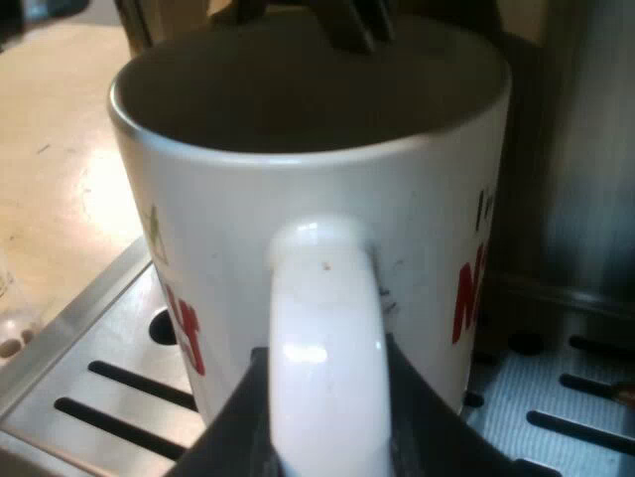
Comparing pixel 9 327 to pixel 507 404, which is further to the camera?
pixel 9 327

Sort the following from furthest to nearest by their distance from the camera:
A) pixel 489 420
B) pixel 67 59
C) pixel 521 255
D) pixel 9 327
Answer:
pixel 67 59, pixel 9 327, pixel 521 255, pixel 489 420

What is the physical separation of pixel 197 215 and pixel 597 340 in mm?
134

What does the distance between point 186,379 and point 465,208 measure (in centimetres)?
10.9

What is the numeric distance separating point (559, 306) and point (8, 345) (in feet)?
0.755

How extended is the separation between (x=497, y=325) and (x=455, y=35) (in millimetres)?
94

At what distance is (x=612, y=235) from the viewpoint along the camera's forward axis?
0.177 m

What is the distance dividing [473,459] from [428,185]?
0.055 metres

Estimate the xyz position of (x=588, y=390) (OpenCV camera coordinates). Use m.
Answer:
(0.074, 0.040, 0.173)

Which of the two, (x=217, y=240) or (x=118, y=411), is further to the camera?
(x=118, y=411)

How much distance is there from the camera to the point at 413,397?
0.085 meters

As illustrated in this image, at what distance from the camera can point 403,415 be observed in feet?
0.271

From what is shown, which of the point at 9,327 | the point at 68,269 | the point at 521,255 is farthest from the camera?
the point at 68,269

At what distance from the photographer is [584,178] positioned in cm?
16.8

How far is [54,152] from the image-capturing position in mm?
424

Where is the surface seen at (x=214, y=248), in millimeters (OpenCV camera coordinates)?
(-21, 0, 115)

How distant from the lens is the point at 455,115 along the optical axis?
0.115 meters

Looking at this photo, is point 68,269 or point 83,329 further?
point 68,269

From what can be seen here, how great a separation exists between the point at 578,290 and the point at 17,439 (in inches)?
7.01

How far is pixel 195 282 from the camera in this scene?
124 mm

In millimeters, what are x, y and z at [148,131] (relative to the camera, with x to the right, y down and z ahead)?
(-32, -21, 110)

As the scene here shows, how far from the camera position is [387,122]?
0.379ft

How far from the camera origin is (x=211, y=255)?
11.6 cm
